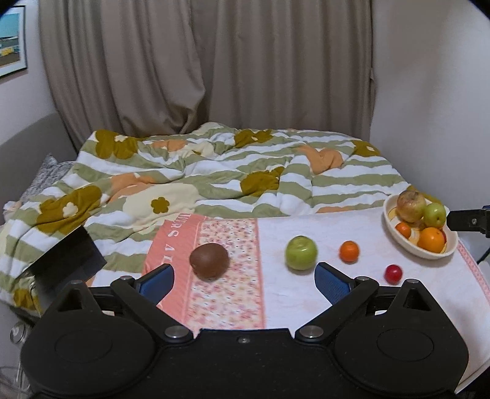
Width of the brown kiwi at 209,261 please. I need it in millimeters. 60 mm
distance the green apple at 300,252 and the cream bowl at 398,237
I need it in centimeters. 20.1 cm
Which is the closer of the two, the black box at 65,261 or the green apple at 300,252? The green apple
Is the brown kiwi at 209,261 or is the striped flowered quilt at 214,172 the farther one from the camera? The striped flowered quilt
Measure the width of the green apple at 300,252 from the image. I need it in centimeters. 5.1 cm
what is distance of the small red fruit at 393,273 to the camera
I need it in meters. 0.303 m
